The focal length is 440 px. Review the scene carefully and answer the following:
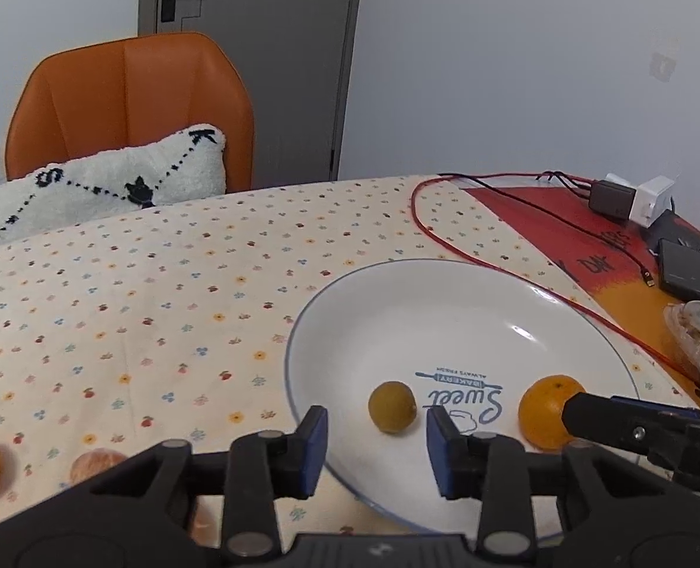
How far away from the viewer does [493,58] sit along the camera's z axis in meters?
1.034

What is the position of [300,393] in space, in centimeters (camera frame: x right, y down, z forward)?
(-2.4, 5.2, 20.5)

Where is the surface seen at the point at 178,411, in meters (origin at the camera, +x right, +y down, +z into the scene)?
(-0.099, 0.071, 0.228)

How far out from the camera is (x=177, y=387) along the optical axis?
24.3 cm

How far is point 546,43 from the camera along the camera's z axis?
864 mm

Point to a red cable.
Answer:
(477, 261)

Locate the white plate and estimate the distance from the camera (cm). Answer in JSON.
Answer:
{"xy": [443, 302], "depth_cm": 30.1}

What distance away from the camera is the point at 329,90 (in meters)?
1.805

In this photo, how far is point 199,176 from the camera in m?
0.714

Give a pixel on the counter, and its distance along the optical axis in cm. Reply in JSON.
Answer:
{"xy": [120, 296], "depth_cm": 30.6}

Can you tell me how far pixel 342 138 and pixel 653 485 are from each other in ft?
6.670

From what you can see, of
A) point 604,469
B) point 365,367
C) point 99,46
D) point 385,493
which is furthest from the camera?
point 99,46

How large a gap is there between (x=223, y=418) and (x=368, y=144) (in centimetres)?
165.6

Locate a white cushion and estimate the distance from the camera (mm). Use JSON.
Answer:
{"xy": [102, 190], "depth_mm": 626}

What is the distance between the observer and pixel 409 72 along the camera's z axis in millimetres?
1393

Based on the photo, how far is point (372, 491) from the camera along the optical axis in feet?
0.564

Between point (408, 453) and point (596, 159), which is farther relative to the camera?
point (596, 159)

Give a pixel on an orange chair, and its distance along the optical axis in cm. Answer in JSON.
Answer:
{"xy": [126, 95], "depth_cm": 70.8}

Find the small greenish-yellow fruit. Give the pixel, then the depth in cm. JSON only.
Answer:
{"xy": [392, 407], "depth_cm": 21.8}

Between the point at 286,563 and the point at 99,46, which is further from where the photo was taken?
the point at 99,46

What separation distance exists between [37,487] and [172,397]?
100 millimetres

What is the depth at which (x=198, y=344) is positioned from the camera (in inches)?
10.74

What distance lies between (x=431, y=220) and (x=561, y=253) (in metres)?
0.146
